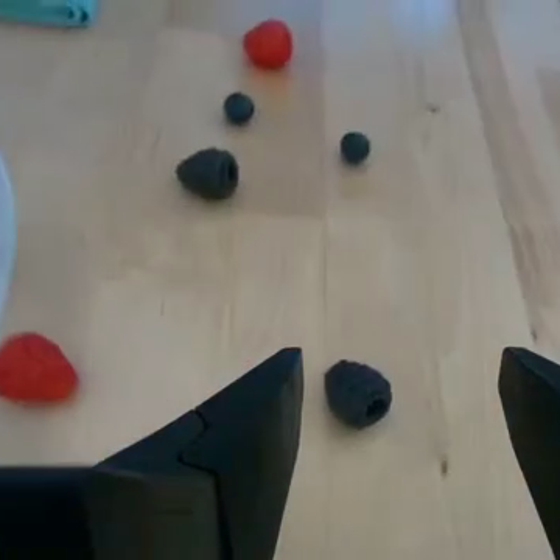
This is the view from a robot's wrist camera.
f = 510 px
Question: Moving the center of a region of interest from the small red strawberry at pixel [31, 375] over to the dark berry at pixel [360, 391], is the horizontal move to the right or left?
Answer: right

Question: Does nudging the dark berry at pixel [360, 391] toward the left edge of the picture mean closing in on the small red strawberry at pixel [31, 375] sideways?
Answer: yes

